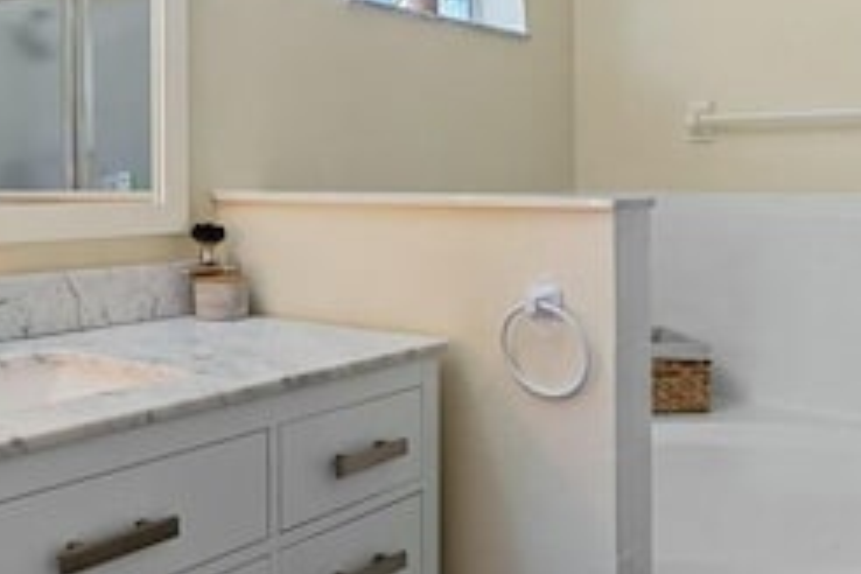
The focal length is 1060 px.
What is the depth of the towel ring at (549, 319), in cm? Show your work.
Opposite edges: (547, 284), (547, 402)
Actual size ≈ 18.1 cm
Size in the image = 402 − 284 = 118 px
Distance = focal length × actual size / size in the image = 1060 × 18.1 / 118 = 162.6 cm
